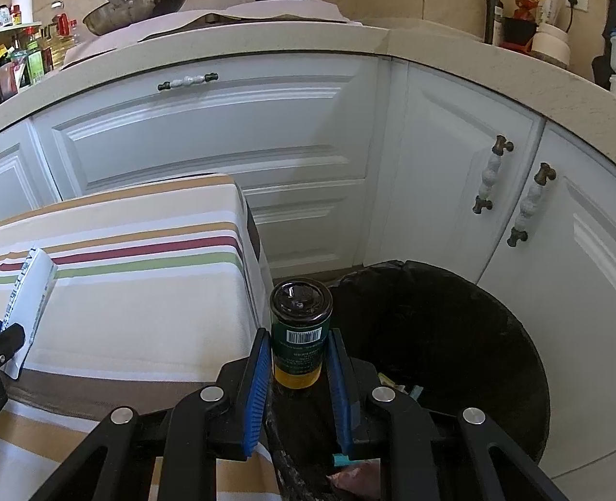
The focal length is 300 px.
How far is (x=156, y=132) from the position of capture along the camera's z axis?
53.1cm

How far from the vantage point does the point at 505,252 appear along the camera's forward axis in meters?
0.353

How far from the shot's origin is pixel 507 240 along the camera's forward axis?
12.53 inches

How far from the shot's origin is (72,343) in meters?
0.152

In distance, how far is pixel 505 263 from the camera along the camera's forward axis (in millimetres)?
353

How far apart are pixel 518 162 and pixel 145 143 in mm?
667

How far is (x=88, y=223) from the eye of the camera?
259mm

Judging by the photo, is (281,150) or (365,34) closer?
(365,34)

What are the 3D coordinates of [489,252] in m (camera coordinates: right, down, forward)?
(0.270, 0.000, 0.384)

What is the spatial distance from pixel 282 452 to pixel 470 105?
1.578 feet

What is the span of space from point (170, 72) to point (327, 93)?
1.053ft

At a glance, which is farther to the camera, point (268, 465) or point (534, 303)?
point (534, 303)

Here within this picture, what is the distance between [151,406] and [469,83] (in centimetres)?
51.8

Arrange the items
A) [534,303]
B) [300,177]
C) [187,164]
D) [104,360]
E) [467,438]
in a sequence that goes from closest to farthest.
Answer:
[467,438] → [104,360] → [534,303] → [187,164] → [300,177]

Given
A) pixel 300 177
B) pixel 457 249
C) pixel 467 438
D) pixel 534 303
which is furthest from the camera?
pixel 300 177

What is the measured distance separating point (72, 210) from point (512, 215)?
561mm

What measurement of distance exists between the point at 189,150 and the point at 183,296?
0.492 metres

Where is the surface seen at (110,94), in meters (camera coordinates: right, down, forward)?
(-0.391, -0.319, 0.439)

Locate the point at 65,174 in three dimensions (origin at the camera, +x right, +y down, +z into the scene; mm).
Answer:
(-569, -189, 516)

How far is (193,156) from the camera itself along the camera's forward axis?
59.2 cm

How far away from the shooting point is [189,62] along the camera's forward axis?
17.77 inches

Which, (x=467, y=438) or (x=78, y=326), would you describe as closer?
(x=467, y=438)

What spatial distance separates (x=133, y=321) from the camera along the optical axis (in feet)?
0.565
